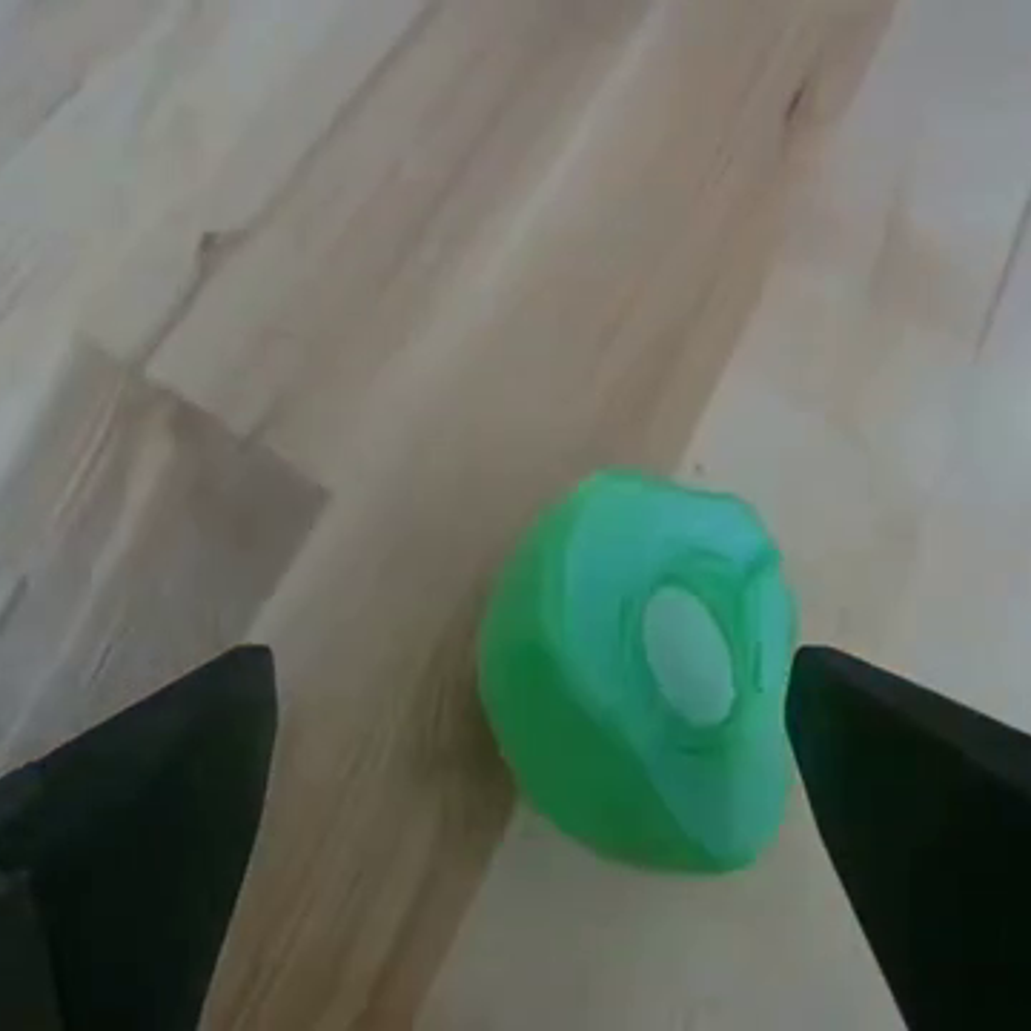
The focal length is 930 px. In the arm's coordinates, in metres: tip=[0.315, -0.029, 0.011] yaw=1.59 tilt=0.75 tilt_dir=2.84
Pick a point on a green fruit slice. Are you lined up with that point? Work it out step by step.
Green fruit slice: pixel (645, 674)
Spot straight below the gripper: (529, 696)
Gap right in the image: about 0.015 m
Gap up in the image: about 0.003 m
Image right, in the arm's axes = (cos(yaw), sin(yaw)) = (cos(1.59), sin(1.59)) = (-0.019, 1.000)
Image up, in the arm's axes = (-sin(yaw), cos(yaw)) = (-1.000, -0.019)
Move = gap right * image right + gap up * image up = 0.015 * (-0.019, 1.000) + 0.003 * (-1.000, -0.019) = (-0.003, 0.015) m
New position = tip + move = (0.315, -0.029) + (-0.003, 0.015) = (0.312, -0.014) m
Distance to move = sqrt((-0.003)^2 + 0.015^2) = 0.015 m
Lined up (within 0.02 m)? 0.015 < 0.02, so yes
